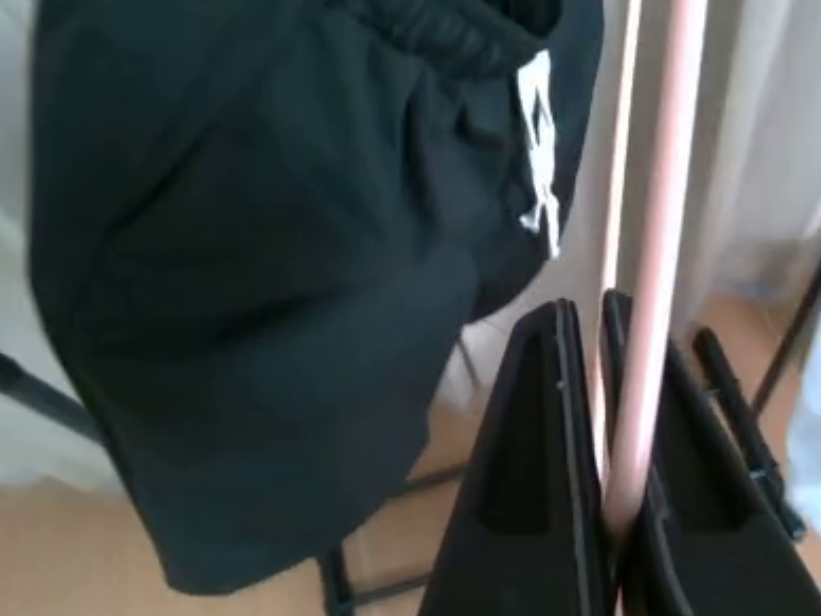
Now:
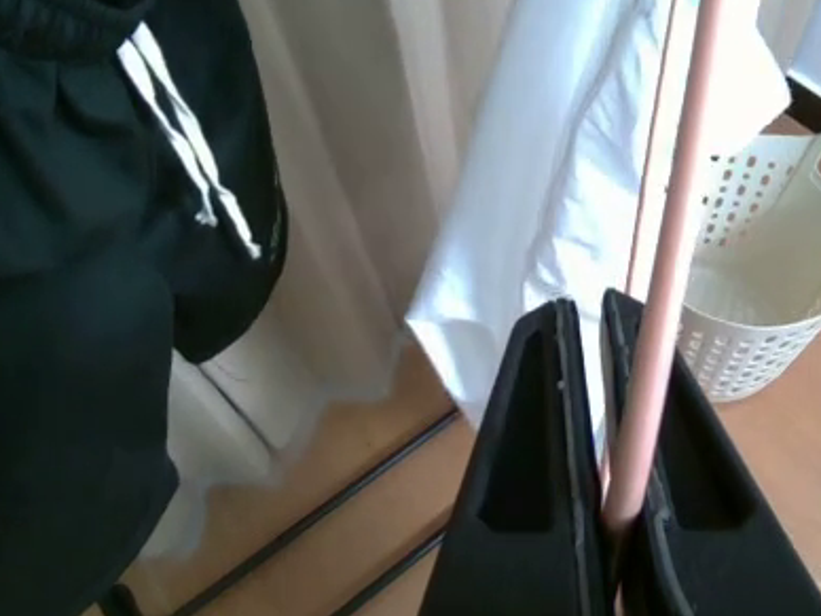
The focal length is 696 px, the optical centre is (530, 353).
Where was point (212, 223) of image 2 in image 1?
[534, 228]
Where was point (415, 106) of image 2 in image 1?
[733, 112]
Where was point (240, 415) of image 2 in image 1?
[470, 353]
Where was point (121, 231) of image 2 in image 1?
[465, 231]
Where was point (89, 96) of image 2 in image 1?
[482, 110]
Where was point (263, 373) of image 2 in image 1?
[501, 321]
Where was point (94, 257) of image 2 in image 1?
[438, 252]
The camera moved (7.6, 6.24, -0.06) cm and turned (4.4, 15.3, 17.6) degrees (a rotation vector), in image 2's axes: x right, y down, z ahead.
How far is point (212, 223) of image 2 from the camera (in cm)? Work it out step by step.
Match in image 1: (534, 228)
Lens distortion: small
Without the rotation = (534, 228) rotated by (-4.4, -15.3, -17.6) degrees = (316, 312)
Parallax in x = 316 - 212 = 104 px
Pixels from centre = 316 - 530 = -214 px
Depth = (focal length * move right - pixels from centre * move ahead) / parallax = (696 * 7.6 - (-214) * (-0.06)) / 104 = (5289.6 - 12.84) / 104 = 5276.76 / 104 = 50.7 cm
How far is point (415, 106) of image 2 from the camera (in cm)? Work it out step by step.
Match in image 1: (733, 112)
Lens distortion: small
Without the rotation = (733, 112) rotated by (-4.4, -15.3, -17.6) degrees = (473, 156)
Parallax in x = 473 - 415 = 58 px
Pixels from centre = 473 - 530 = -57 px
Depth = (focal length * move right - pixels from centre * move ahead) / parallax = (696 * 7.6 - (-57) * (-0.06)) / 58 = (5289.6 - 3.42) / 58 = 5286.18 / 58 = 91.1 cm
